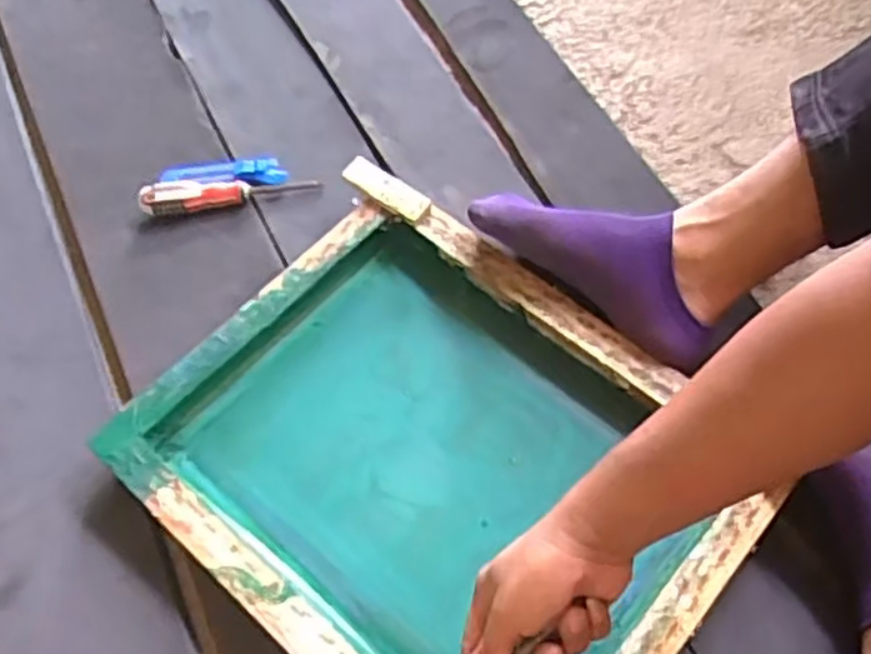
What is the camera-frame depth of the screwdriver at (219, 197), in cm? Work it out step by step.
Edge pixels: (137, 198), (320, 189)
Actual size across the view ≈ 18.7 cm
Size in pixels = sqrt((320 - 137)^2 + (198 - 189)^2) = 183 px
Focal length ≈ 820 px
Distance = focal length * actual size / size in pixels = 820 * 18.7 / 183 = 83.8 cm
